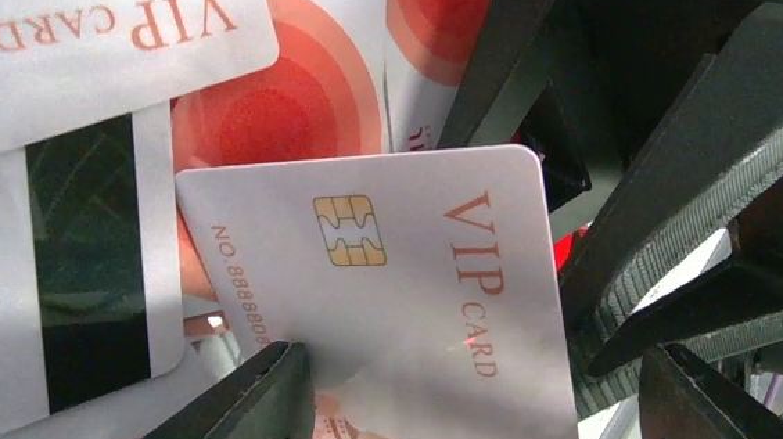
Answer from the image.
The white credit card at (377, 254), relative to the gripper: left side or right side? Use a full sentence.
To center on the white credit card at (377, 254), the arm must translate left.

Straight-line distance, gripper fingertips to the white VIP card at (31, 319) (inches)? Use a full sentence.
From the fingertips, the distance to the white VIP card at (31, 319) comes to 2.4 in.

